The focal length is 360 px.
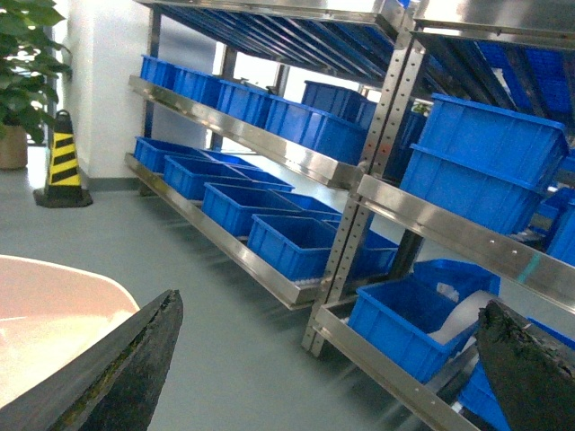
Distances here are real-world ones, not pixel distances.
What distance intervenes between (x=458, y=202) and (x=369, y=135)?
0.435 m

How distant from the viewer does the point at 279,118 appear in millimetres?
1566

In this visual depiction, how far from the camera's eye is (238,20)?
1.967 m

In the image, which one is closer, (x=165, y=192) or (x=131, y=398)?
(x=131, y=398)

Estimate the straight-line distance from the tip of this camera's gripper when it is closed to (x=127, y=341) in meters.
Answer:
0.051

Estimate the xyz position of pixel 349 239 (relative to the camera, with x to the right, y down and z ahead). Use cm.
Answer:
(23.3, 6.9, 152.5)

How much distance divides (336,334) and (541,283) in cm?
76.8

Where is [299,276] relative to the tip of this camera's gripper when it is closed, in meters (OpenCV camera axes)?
(0.017, 0.220, 1.542)

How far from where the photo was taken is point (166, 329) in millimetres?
90

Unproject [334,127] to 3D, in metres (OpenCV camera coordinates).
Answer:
(0.159, -0.374, 1.401)

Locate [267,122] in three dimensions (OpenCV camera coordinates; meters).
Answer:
(-0.118, -0.449, 1.605)

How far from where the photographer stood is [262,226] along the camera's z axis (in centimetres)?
176.3

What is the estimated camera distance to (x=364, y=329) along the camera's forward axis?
4.556 feet

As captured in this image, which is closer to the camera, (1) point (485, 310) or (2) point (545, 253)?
(1) point (485, 310)

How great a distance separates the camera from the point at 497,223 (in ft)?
3.364

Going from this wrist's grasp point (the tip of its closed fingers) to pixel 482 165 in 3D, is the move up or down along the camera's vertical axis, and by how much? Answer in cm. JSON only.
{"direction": "up", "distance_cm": 19.0}

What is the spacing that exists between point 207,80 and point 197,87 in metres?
0.113

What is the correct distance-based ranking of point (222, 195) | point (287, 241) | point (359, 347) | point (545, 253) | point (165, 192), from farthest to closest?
point (165, 192)
point (222, 195)
point (287, 241)
point (359, 347)
point (545, 253)

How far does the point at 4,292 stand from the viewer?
0.251 m

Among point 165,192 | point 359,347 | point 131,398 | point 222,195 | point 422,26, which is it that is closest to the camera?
point 131,398

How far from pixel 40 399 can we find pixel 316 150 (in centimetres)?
139.7

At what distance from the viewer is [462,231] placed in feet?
3.462

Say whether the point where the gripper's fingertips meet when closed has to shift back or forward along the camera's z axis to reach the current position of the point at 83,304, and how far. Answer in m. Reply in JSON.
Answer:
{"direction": "forward", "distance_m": 0.165}

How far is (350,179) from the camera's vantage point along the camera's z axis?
55.13 inches

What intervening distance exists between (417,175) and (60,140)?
8.076 ft

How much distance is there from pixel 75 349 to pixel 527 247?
1024 millimetres

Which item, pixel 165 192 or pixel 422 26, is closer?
pixel 422 26
